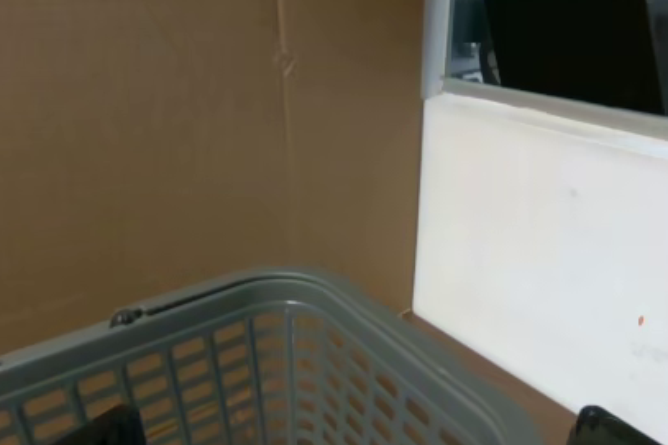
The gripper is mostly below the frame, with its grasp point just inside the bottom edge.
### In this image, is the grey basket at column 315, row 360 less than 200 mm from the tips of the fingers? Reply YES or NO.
NO

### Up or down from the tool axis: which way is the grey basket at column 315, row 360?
down

